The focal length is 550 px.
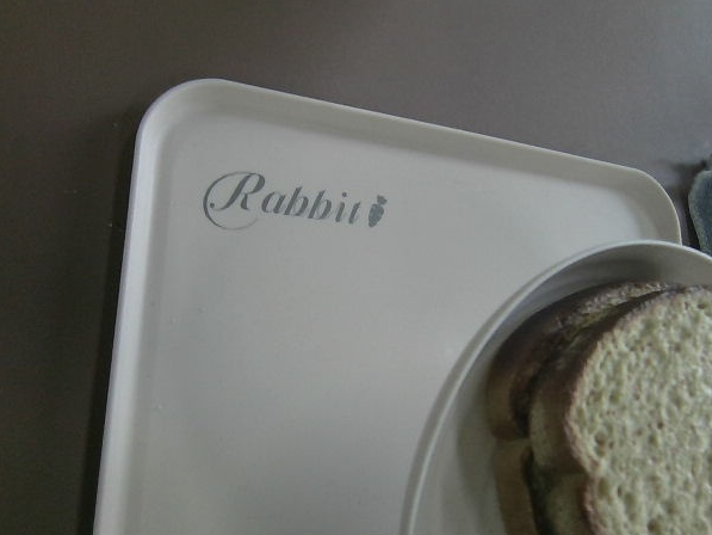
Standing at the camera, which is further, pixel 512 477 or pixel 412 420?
pixel 412 420

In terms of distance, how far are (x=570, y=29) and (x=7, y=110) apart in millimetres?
320

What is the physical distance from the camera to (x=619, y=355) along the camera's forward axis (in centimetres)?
15.8

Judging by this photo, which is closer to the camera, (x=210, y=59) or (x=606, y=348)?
(x=606, y=348)

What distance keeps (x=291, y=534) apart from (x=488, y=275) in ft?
0.521

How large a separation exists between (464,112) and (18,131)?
0.217 metres

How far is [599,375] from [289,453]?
13.9 centimetres

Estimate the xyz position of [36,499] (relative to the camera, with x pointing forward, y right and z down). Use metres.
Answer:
(0.204, -0.119, 0.086)

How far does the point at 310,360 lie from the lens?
9.89 inches

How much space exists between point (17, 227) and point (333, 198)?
0.134m

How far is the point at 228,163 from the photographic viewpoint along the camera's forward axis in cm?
25.4

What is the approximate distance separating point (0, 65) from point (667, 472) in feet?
0.925

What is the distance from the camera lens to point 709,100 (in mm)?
395

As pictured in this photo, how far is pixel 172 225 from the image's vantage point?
239 millimetres

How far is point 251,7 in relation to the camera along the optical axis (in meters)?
0.276

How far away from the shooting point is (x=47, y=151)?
22.9 centimetres

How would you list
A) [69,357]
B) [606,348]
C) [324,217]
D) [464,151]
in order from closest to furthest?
[606,348], [69,357], [324,217], [464,151]

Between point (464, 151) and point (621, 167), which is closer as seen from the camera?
point (464, 151)

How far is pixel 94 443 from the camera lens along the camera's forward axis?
21.5cm

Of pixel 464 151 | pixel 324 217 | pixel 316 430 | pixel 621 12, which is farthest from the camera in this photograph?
pixel 621 12

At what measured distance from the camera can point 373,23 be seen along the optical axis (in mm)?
301

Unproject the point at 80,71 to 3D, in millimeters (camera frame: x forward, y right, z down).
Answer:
(240, -118, -84)

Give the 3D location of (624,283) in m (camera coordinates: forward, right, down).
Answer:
(0.194, 0.094, 0.006)
